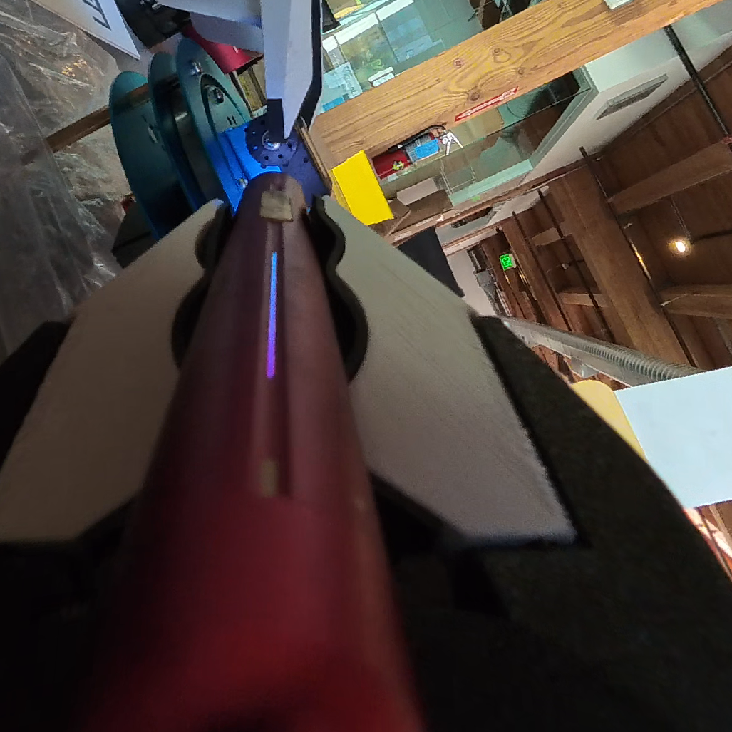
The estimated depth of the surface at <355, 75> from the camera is 412 centimeters.
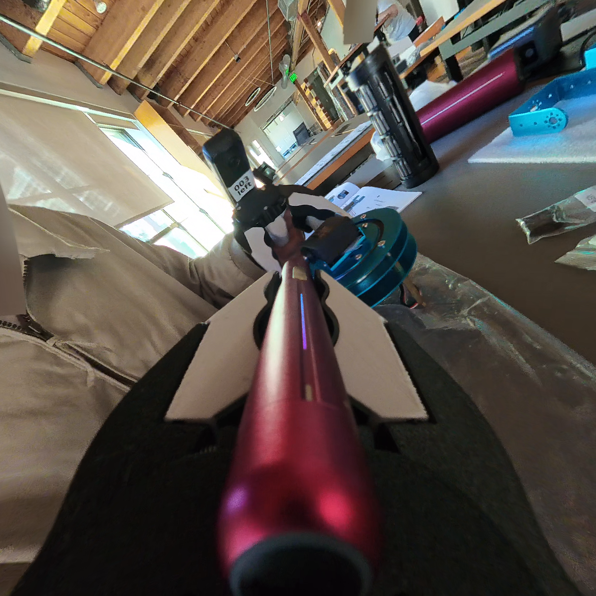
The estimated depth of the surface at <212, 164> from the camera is 28 centimeters.
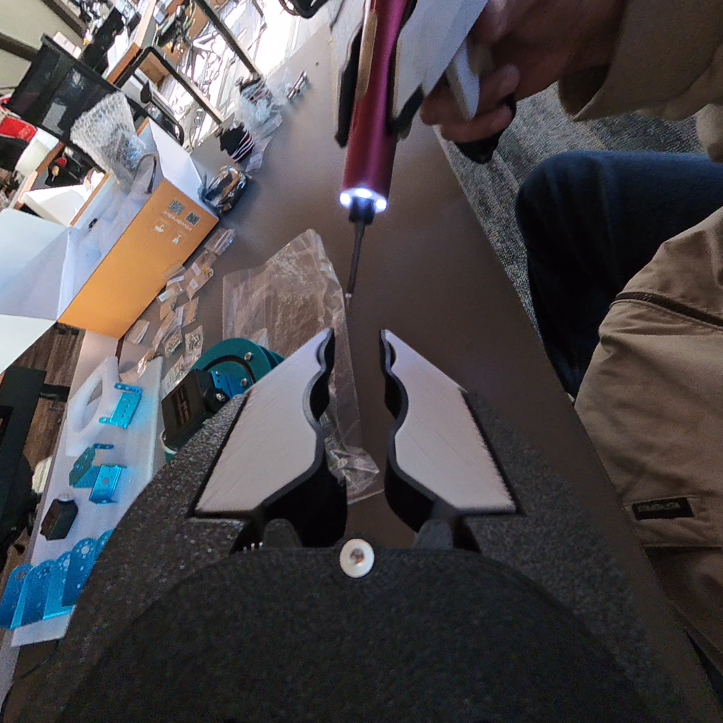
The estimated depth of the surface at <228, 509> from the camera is 6 centimeters.
